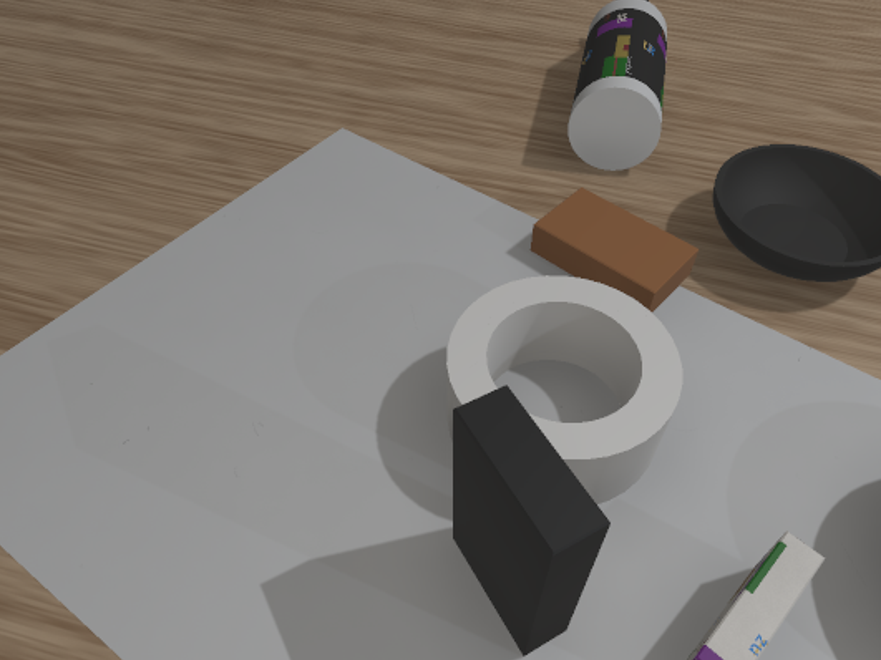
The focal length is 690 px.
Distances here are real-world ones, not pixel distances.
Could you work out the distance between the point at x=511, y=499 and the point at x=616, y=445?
0.097 meters.
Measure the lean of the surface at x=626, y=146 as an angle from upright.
0°.
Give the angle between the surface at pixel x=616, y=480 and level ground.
90°.
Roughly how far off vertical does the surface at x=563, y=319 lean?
0°.
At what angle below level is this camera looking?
48°.
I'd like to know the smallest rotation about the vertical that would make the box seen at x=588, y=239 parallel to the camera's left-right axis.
43°.
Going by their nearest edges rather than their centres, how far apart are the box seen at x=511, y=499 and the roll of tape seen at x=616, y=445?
0.013 meters.
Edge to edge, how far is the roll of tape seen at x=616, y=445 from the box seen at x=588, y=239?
0.036 meters.
